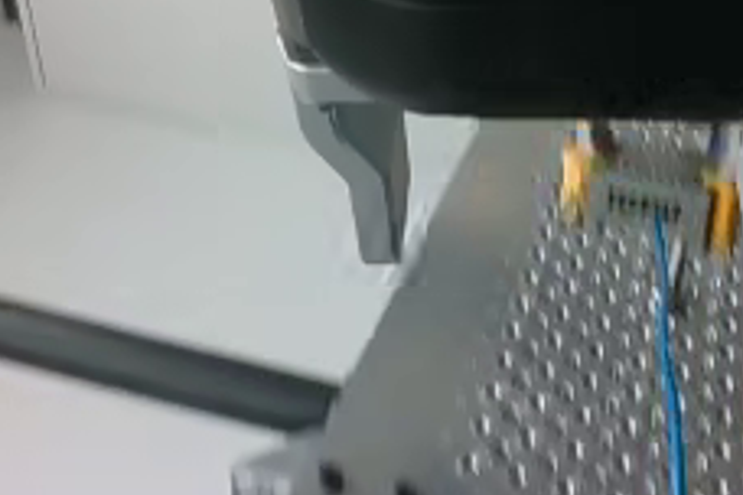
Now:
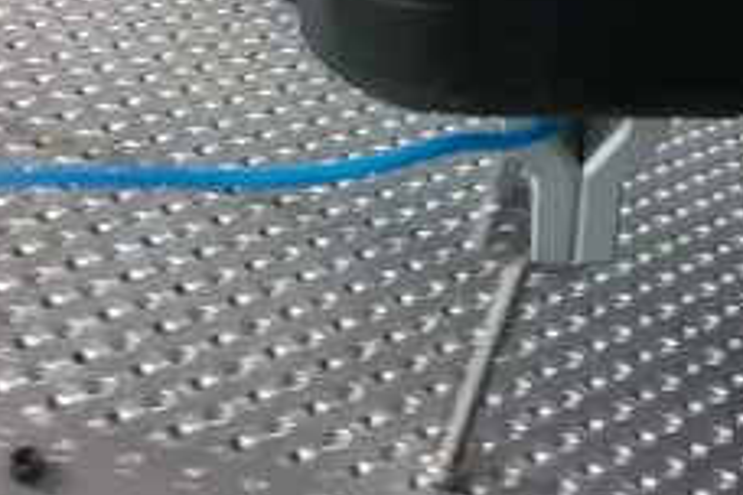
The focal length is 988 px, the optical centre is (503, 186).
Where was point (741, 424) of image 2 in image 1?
out of view
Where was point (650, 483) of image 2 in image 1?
out of view
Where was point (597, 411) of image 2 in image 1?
out of view
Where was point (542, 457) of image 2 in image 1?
out of view
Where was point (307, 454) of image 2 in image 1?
out of view
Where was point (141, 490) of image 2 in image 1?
out of view
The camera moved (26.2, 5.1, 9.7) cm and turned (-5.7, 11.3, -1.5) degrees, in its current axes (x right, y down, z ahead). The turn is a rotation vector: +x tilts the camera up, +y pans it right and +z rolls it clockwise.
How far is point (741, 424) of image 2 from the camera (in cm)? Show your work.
Match in image 1: out of view, so can't triangulate
Depth by eye ≈ 39.1 cm
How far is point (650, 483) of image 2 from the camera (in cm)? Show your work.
Match in image 1: out of view, so can't triangulate
Depth by eye ≈ 35.8 cm
